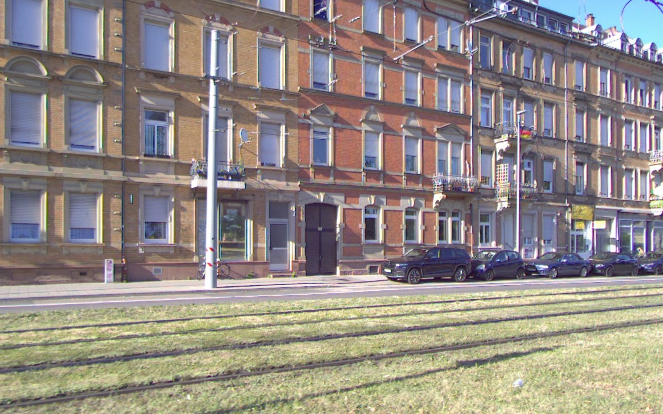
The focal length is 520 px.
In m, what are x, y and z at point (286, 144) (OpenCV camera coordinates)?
(-2.29, -2.96, 25.72)

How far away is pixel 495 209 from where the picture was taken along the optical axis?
3347 cm

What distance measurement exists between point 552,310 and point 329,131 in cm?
1814

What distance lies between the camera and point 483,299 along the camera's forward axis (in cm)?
1283

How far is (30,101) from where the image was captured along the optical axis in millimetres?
19850

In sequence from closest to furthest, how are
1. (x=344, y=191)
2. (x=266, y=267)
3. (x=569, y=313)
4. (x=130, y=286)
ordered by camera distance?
(x=569, y=313), (x=130, y=286), (x=266, y=267), (x=344, y=191)

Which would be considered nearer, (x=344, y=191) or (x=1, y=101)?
(x=1, y=101)

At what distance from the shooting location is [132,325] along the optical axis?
27.4 ft

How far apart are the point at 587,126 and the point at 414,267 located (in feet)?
74.1

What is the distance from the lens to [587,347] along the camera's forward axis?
666 cm

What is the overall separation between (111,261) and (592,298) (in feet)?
57.1

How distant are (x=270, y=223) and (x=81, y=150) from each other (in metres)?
9.13

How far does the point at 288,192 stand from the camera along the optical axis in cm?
2561

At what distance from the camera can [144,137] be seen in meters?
22.4

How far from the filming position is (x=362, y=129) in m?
28.4

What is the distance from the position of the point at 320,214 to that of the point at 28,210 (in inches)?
531

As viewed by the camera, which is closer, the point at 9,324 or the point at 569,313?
the point at 9,324

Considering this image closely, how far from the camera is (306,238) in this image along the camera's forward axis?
26.3 m

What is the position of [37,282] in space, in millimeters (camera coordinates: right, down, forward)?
(-10914, 2668, 18377)

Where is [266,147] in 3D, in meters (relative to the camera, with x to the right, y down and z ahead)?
(-3.21, -2.81, 25.38)

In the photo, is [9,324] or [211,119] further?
[211,119]

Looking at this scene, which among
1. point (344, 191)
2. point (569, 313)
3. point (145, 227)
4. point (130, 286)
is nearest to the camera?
point (569, 313)

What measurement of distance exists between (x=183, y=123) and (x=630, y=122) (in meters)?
35.5
